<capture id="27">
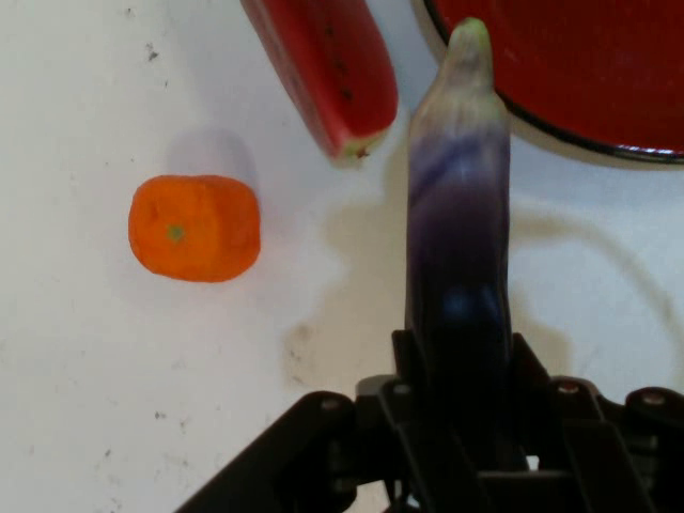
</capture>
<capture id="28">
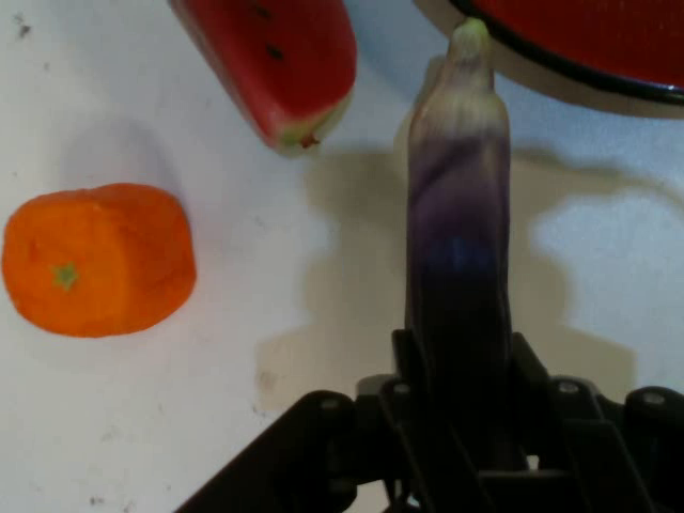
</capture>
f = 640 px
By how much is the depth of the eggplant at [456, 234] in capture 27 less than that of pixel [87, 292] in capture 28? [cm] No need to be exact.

7

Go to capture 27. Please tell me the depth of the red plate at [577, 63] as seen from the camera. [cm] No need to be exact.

32

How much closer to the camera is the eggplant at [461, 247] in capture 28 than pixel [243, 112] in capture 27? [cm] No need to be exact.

20

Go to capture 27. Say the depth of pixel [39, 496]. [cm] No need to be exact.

40

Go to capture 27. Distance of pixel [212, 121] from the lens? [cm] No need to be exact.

36

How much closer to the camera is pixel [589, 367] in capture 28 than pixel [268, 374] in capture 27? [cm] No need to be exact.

12

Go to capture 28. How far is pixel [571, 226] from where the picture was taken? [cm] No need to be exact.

24

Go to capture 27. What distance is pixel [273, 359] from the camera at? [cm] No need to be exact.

36

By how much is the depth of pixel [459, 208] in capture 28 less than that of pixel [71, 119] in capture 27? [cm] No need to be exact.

23

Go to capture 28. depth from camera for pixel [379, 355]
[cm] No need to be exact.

26

